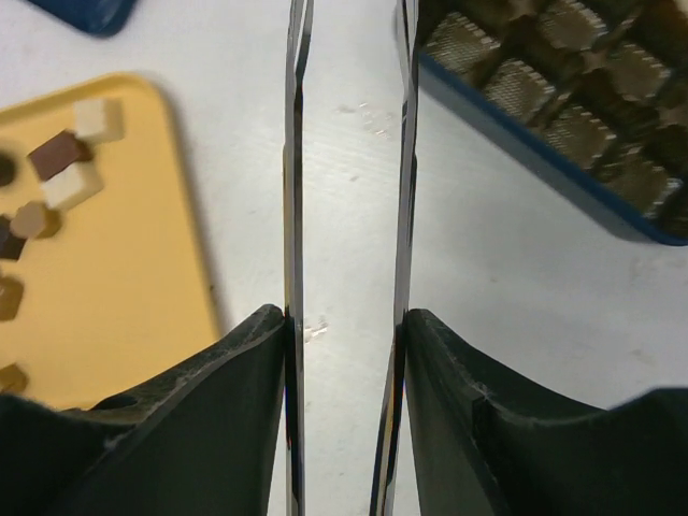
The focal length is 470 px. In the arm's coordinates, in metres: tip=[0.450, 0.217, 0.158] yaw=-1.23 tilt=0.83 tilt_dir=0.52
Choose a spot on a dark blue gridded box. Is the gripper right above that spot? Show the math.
Dark blue gridded box: at (630, 72)
Going straight down, the gripper lands at: (392, 273)
Offset right in the image ≈ 0.131 m
Offset up in the image ≈ 0.113 m
Image right, in the arm's axes = (cos(yaw), sin(yaw)) = (cos(-1.23), sin(-1.23)) = (0.334, -0.942)
Image up, in the arm's axes = (-sin(yaw), cos(yaw)) = (0.942, 0.334)
Move = offset right * image right + offset up * image up = 0.131 * (0.334, -0.942) + 0.113 * (0.942, 0.334) = (0.150, -0.086) m
New position = tip + move = (0.450, 0.217) + (0.150, -0.086) = (0.600, 0.131) m
Distance to move = sqrt(0.150^2 + (-0.086)^2) = 0.173 m
Lined up (within 0.02 m)? 0.173 >= 0.02, so no
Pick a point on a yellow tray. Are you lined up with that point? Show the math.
Yellow tray: at (114, 319)
Going straight down, the gripper lands at: (392, 273)
Offset right in the image ≈ -0.196 m
Offset up in the image ≈ -0.037 m
Image right, in the arm's axes = (cos(yaw), sin(yaw)) = (cos(-1.23), sin(-1.23)) = (0.334, -0.942)
Image up, in the arm's axes = (-sin(yaw), cos(yaw)) = (0.942, 0.334)
Move = offset right * image right + offset up * image up = -0.196 * (0.334, -0.942) + (-0.037) * (0.942, 0.334) = (-0.100, 0.172) m
New position = tip + move = (0.450, 0.217) + (-0.100, 0.172) = (0.350, 0.389) m
Distance to move = sqrt((-0.100)^2 + 0.172^2) = 0.199 m
Lined up (within 0.02 m)? 0.199 >= 0.02, so no
